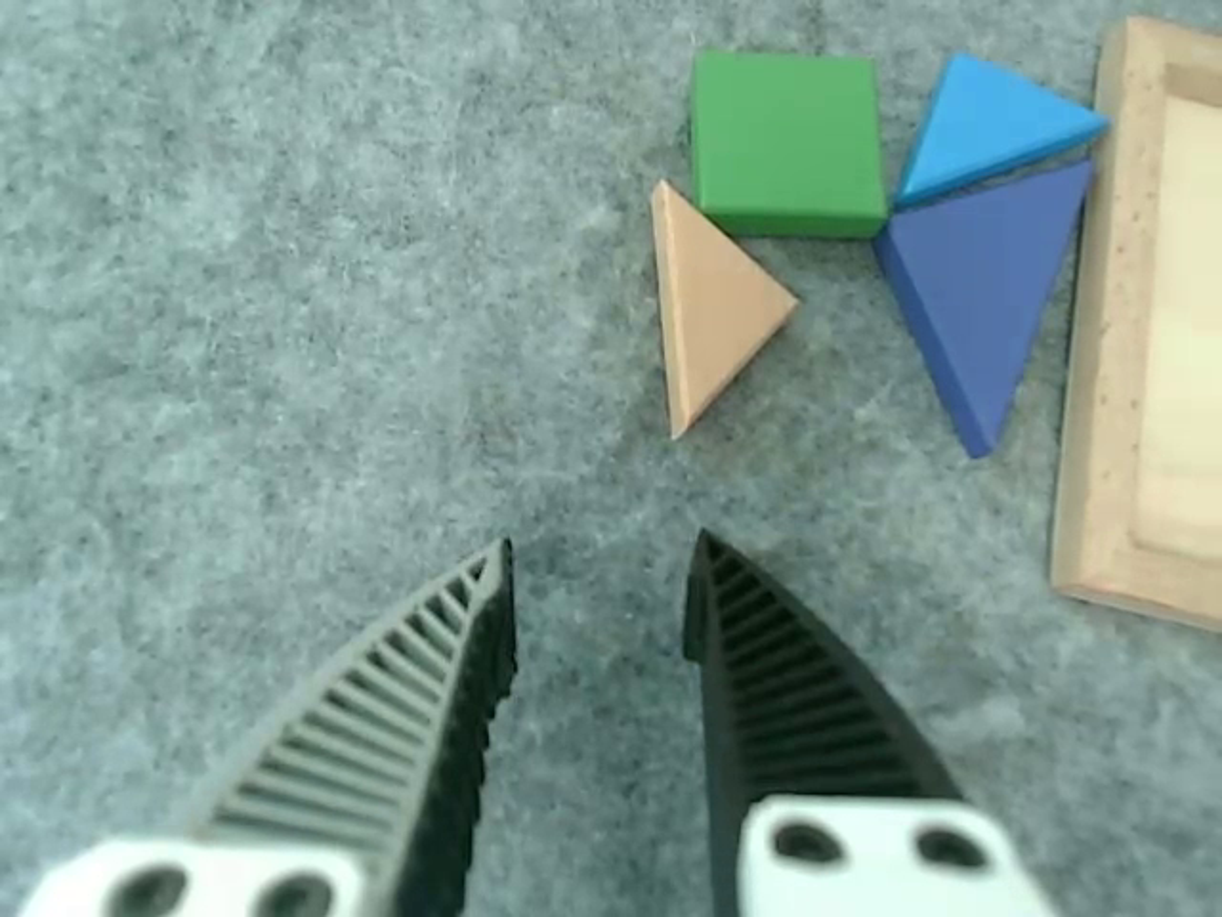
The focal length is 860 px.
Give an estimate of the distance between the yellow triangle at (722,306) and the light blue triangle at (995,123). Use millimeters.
69 mm.
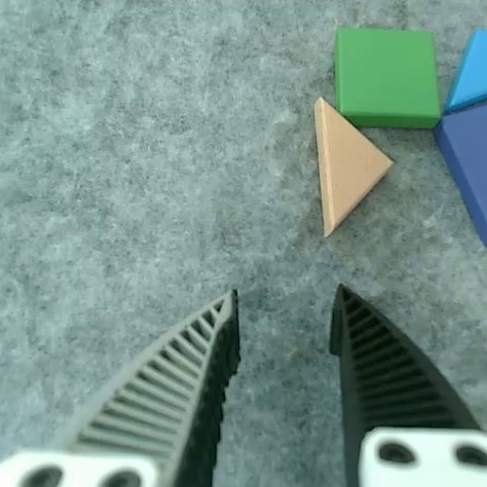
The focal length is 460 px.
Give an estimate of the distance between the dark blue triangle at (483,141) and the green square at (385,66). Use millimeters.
43 mm.
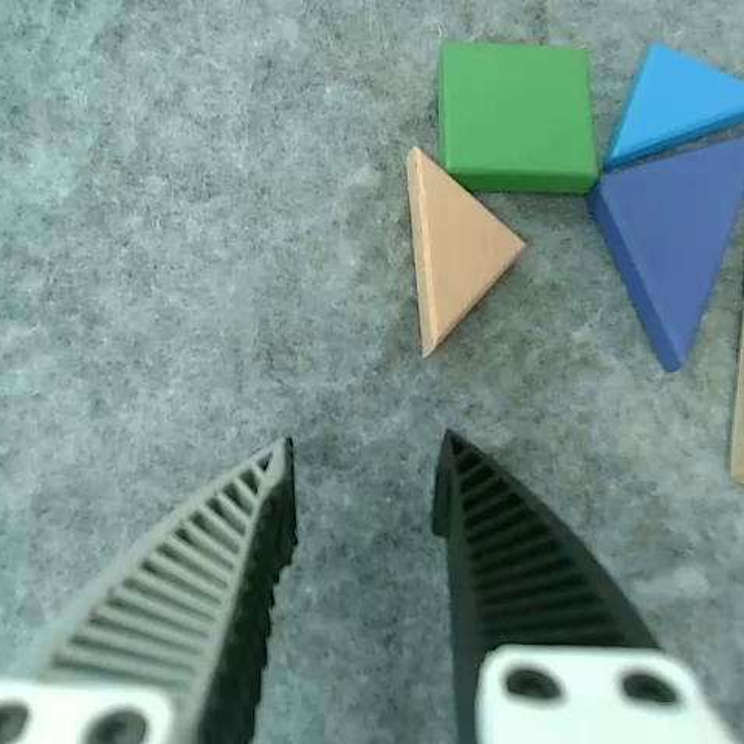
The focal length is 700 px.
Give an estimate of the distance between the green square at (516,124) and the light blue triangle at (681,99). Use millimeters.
42 mm.
